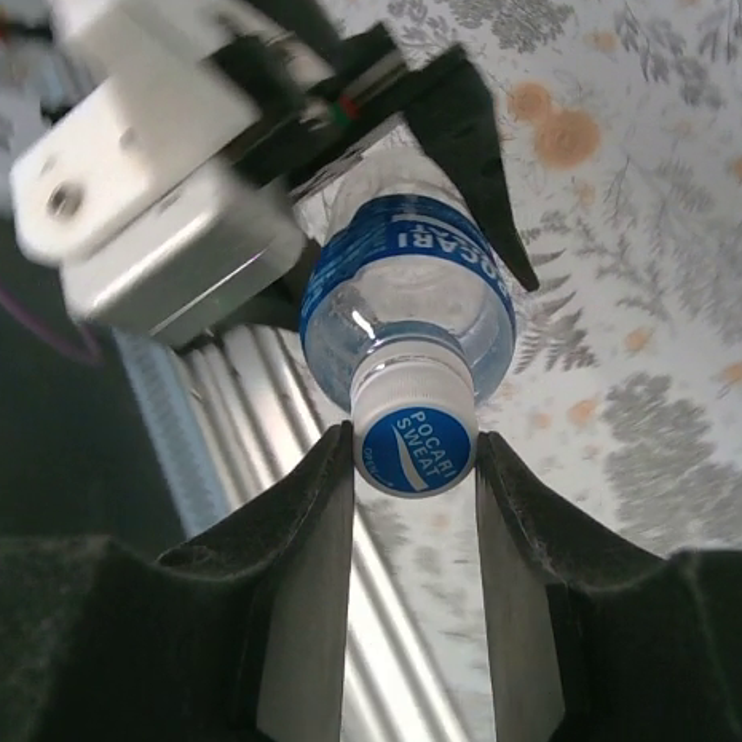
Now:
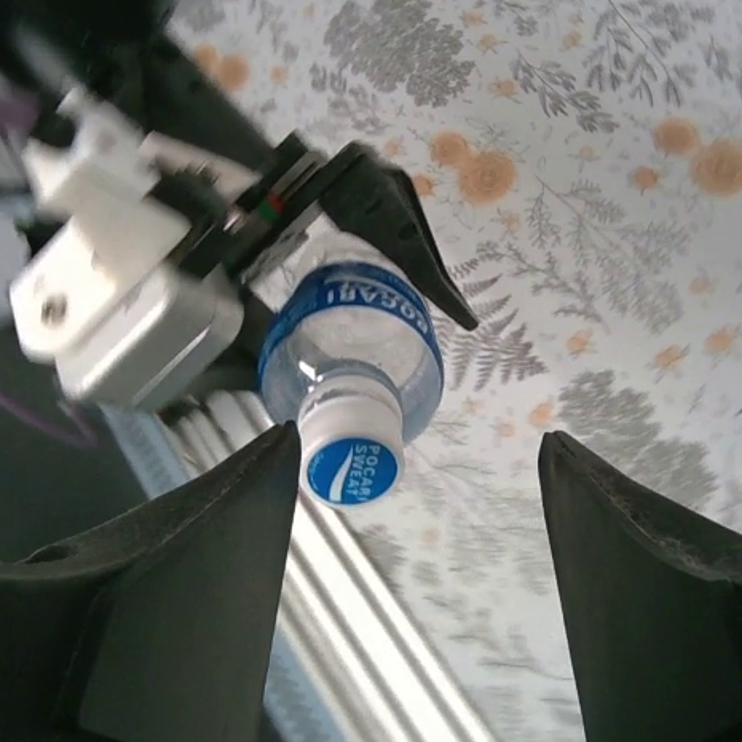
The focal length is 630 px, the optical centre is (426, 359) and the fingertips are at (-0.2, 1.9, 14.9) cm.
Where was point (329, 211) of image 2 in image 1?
[414, 127]
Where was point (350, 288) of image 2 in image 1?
[425, 232]
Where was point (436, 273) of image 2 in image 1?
[510, 228]
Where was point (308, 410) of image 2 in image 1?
[371, 374]
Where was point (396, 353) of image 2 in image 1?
[472, 320]
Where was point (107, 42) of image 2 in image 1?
out of view
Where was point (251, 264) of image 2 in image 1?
[308, 179]
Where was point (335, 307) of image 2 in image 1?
[409, 253]
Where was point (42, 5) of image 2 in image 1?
out of view
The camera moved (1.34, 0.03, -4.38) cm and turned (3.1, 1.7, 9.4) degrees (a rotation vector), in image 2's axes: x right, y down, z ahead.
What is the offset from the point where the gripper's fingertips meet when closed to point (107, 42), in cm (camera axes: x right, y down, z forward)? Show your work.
In image 1: out of view, so can't triangulate
Depth by eye ≈ 19.2 cm
Right of the camera ≈ -9.8 cm
Down from the camera ≈ -9.8 cm
From the fingertips = (right, down, depth) − fingertips = (-9.8, -9.8, 19.2) − (-0.2, 1.9, 14.9) = (-9.6, -11.7, 4.3) cm
Between the fingers? no
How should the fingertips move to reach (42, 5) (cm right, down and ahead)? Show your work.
In image 1: out of view, so can't triangulate
Depth by eye ≈ 17.7 cm
Right of the camera ≈ -10.9 cm
Down from the camera ≈ -10.1 cm
From the fingertips = (right, down, depth) − fingertips = (-10.9, -10.1, 17.7) − (-0.2, 1.9, 14.9) = (-10.7, -12.0, 2.8) cm
Between the fingers? no
